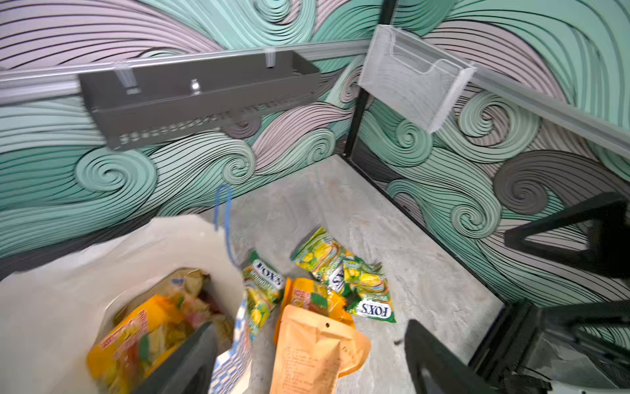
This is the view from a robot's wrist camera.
To aim straight at the tan-orange pouch @ <322, 350>, how far up or down in the gripper's frame should the gripper travel?
0.313 metres down.
Looking at the image, how far left or right of the fingertips is the tan-orange pouch @ <322, 350>?
0.025 metres right.
How far is the tan-orange pouch @ <322, 350> in front of your fingers, counting only the gripper's forward direction?
0.182 metres.
